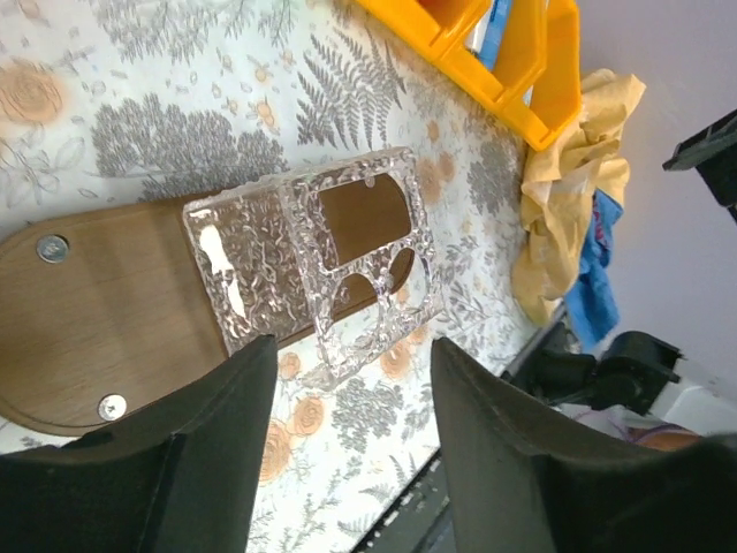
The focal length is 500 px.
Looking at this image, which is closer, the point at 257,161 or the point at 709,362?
the point at 257,161

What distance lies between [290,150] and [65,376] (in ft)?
0.686

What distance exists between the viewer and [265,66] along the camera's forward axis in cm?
34.2

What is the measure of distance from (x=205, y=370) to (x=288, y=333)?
0.058 meters

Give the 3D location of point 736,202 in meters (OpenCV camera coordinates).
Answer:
(0.273, -0.055, 0.368)

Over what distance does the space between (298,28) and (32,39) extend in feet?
0.613

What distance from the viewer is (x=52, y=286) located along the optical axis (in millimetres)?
210

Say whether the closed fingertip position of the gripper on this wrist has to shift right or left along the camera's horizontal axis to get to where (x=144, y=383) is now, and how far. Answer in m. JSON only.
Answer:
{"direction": "left", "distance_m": 0.104}

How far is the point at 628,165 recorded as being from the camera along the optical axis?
709 millimetres

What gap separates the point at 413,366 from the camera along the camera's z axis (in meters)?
0.445

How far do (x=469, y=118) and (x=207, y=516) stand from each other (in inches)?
21.20

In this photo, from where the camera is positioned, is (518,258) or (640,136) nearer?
(518,258)

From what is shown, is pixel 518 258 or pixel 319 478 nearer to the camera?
pixel 319 478

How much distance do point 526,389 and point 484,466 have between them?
1.809ft

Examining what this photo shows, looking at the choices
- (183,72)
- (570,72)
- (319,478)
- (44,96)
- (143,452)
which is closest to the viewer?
(143,452)

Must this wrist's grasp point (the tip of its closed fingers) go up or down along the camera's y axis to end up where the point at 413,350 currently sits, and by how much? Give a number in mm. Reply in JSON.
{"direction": "down", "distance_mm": 47}

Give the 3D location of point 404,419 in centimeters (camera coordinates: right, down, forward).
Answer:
(3.2, 12.5, 43.0)

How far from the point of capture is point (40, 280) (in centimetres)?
20.6

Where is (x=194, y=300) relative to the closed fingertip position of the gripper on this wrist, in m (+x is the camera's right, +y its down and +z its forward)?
(-0.088, -0.008, 0.111)

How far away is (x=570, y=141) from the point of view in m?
0.670

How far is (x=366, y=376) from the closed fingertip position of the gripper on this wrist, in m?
0.255

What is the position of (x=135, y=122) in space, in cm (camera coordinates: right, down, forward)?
(-12.8, -8.5, 27.0)

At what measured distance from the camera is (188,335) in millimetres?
255

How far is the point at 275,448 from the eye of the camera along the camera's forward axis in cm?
32.5

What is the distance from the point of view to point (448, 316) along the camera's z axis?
49.2cm

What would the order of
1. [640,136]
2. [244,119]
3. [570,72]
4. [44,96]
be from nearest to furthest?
[44,96] → [244,119] → [570,72] → [640,136]

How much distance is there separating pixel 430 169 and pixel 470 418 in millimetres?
418
